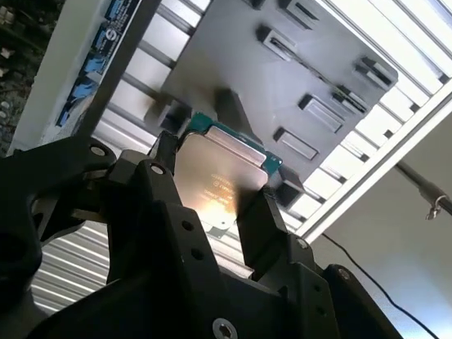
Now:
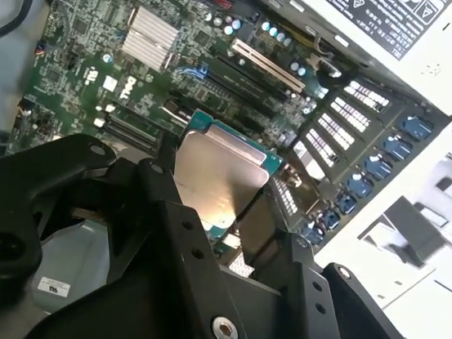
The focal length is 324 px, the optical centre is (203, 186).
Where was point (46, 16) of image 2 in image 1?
out of view
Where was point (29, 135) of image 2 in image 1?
out of view
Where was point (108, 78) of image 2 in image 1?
out of view
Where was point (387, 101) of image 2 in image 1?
out of view
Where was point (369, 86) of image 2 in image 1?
out of view
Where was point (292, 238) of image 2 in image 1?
on the gripper
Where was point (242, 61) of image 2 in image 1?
out of view
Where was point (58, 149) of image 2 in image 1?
on the gripper
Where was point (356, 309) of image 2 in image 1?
on the gripper
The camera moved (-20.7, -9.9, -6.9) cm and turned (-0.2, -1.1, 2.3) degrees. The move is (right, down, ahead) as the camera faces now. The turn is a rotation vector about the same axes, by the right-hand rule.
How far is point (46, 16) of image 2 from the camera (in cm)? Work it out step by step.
In image 1: out of view, so can't triangulate
Depth ≈ 31.6 cm
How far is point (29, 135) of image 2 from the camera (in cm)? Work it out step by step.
In image 1: out of view, so can't triangulate
Depth ≈ 36.7 cm
